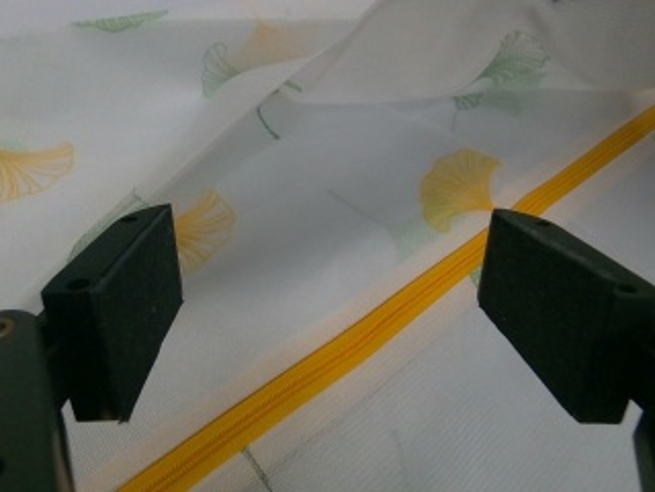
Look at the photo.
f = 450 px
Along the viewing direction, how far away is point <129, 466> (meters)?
0.122 meters
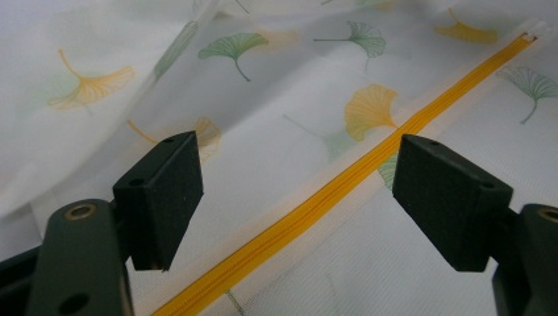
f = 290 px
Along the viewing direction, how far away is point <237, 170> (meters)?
0.163 meters
